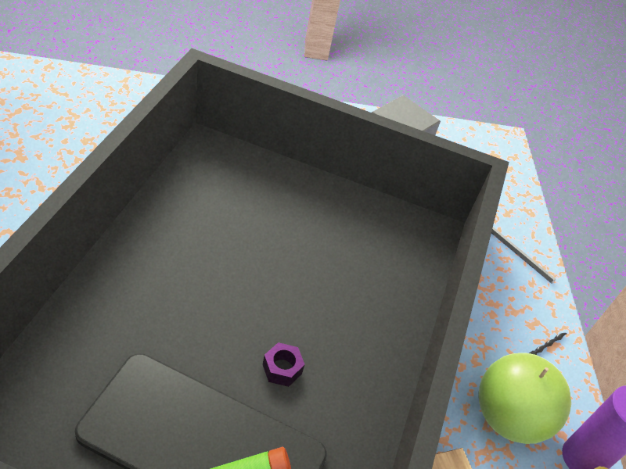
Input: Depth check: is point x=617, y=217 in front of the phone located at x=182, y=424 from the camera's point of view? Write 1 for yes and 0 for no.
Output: 0
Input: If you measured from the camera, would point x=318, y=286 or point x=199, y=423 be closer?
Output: Closer: point x=199, y=423
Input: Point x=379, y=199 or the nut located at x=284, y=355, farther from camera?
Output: The more distant is point x=379, y=199.
